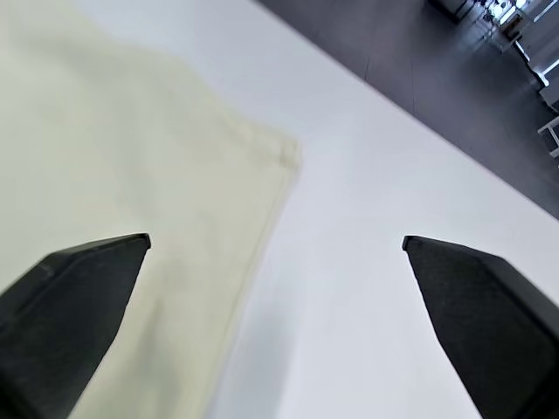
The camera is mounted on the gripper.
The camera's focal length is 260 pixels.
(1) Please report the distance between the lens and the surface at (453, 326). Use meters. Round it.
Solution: I'd say 0.07 m.
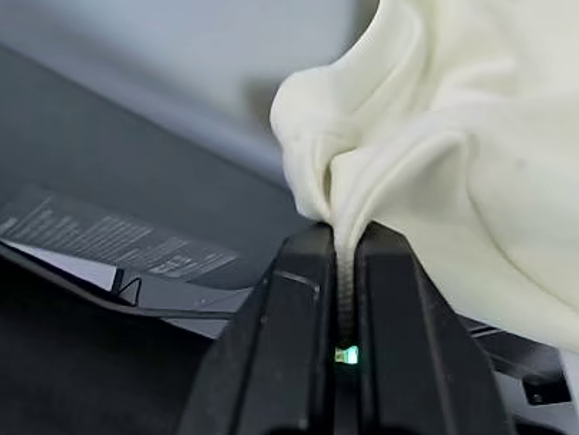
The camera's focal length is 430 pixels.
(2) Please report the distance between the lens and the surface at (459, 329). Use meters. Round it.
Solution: I'd say 0.06 m.
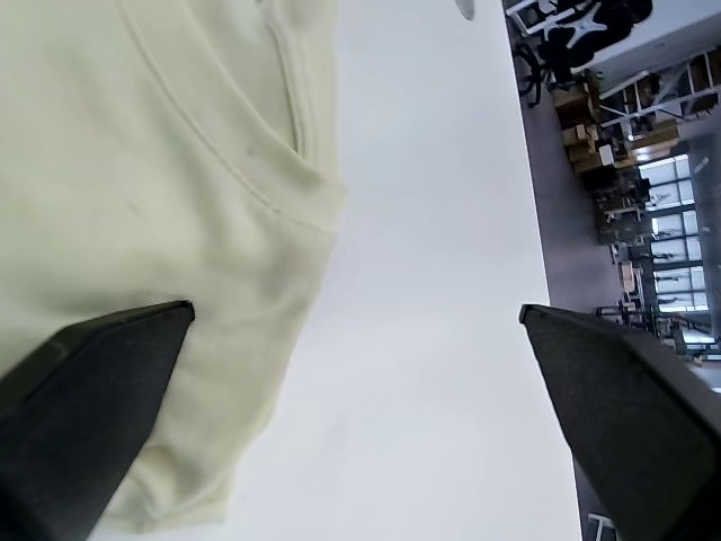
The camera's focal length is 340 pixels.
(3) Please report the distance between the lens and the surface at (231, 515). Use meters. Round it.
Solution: I'd say 0.10 m.
